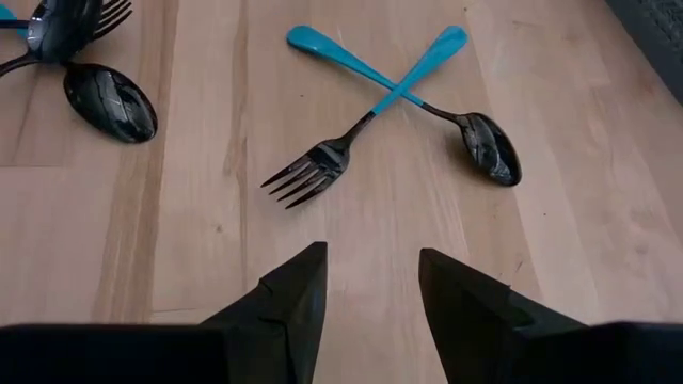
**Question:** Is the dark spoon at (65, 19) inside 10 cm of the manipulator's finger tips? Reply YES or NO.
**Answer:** NO

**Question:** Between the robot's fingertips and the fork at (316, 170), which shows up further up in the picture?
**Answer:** The fork at (316, 170)

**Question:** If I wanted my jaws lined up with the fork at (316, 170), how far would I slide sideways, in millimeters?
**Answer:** Left 27 mm

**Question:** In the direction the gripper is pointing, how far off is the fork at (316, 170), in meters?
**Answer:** 0.109 m

